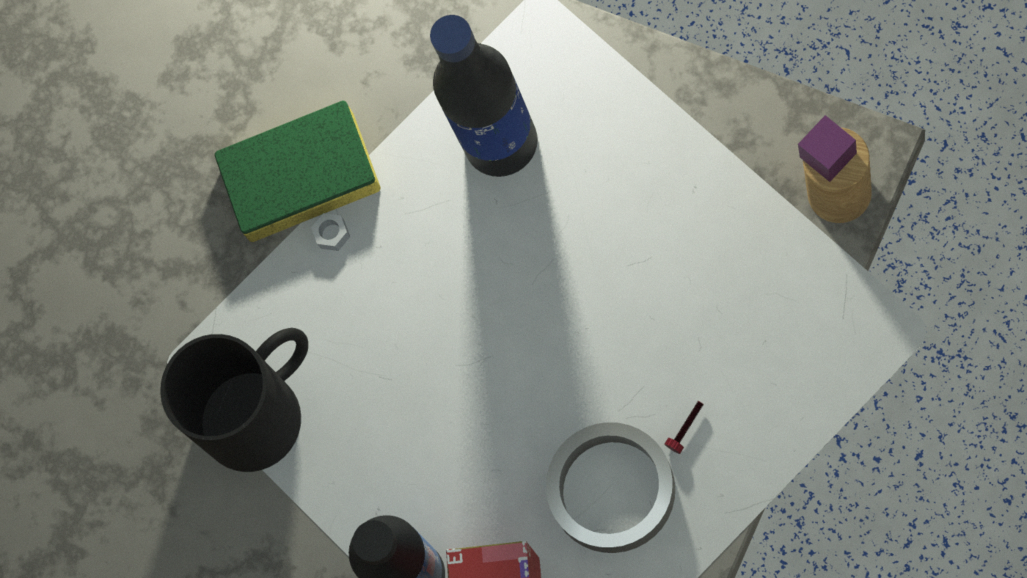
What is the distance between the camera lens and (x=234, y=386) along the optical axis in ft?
6.670

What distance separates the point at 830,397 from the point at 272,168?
1.570ft

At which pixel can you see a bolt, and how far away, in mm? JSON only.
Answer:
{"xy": [683, 430], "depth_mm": 1963}

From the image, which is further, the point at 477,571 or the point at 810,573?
the point at 810,573

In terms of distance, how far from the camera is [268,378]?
6.306 ft

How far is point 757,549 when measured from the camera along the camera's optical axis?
9.339 ft

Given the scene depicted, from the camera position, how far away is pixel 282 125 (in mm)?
2062

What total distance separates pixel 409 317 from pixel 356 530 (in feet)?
0.799

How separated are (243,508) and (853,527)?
101.9 cm

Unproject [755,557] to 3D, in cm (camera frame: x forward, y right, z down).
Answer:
(284.4, 26.7, 29.7)

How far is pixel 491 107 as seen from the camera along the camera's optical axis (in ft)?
6.292

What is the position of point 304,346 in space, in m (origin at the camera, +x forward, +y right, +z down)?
(1.984, -0.161, 0.044)

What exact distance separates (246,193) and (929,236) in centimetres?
110.3

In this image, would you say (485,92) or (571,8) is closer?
(485,92)

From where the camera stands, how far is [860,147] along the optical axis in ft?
6.322

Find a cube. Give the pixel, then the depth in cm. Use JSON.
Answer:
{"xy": [827, 148], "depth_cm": 189.9}

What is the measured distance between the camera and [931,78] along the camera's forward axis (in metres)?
2.968

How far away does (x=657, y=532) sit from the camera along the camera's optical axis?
1950 millimetres

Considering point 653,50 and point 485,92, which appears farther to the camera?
point 653,50
